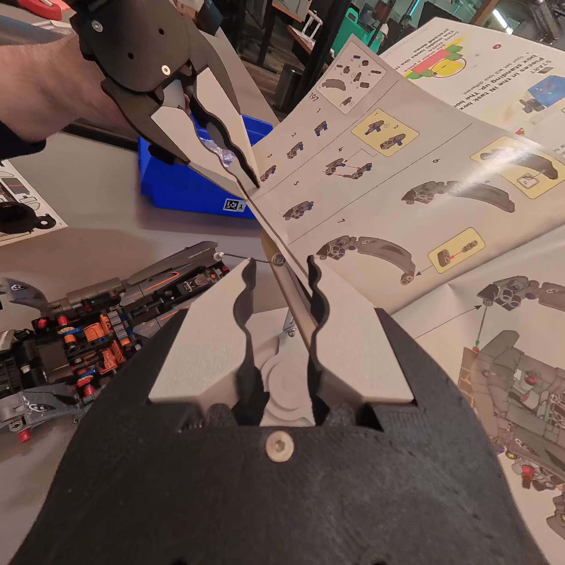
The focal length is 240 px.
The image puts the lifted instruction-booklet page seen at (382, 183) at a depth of 19.6 centimeters.
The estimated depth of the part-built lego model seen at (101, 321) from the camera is 25.7 centimeters.
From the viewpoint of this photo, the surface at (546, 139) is 18.2 centimeters away.
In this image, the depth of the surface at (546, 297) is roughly 13.9 centimeters.
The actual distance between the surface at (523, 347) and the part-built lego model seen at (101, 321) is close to 35.7 centimeters.
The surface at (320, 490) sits 4.3 centimeters from the camera.
